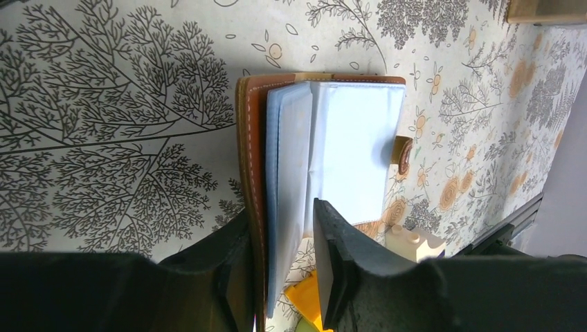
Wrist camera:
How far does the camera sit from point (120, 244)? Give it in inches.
~5.0 in
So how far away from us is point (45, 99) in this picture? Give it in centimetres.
~9.7 cm
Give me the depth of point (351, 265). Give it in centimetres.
~6.6 cm
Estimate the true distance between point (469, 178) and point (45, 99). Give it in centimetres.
~39.5 cm
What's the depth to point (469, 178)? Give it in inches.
~14.1 in
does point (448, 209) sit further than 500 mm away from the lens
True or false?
false
